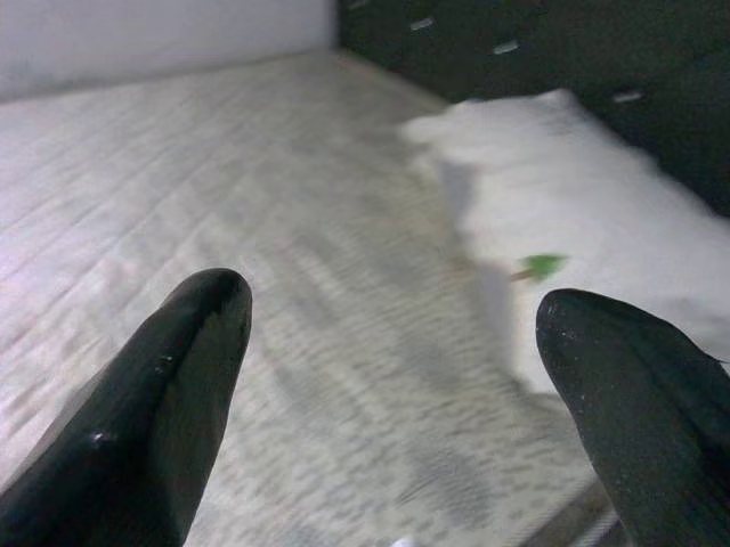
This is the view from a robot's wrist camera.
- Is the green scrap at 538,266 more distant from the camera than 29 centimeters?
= Yes
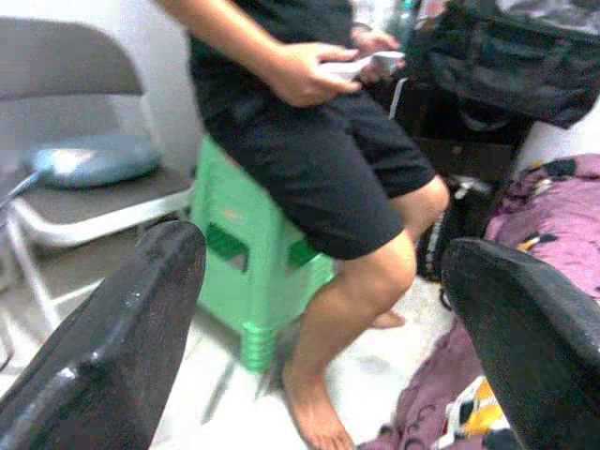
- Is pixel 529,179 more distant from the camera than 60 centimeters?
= Yes
